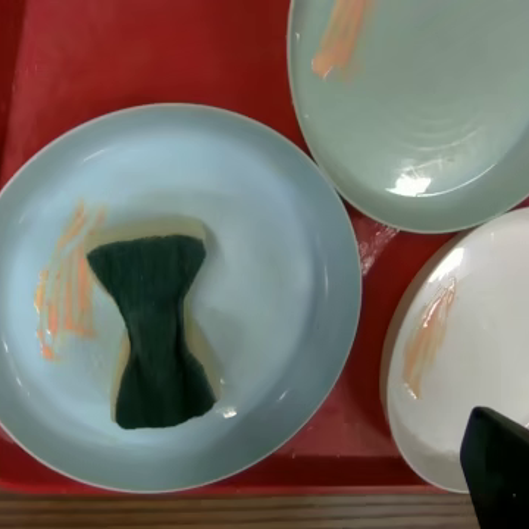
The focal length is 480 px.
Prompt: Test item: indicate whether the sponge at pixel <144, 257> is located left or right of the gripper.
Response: left

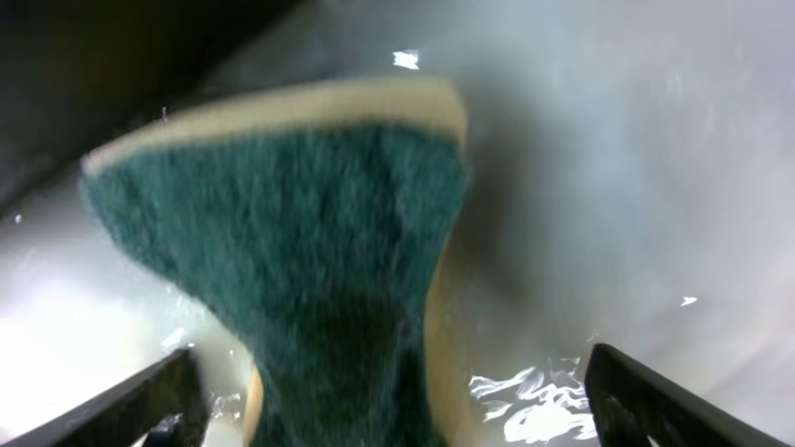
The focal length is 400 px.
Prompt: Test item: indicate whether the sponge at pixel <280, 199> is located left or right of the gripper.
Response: left

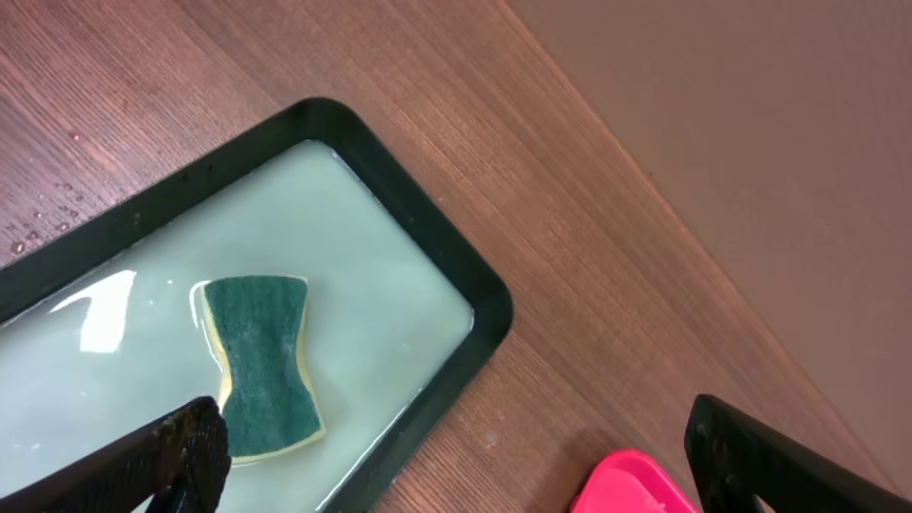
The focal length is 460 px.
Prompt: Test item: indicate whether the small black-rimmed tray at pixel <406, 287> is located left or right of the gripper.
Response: left

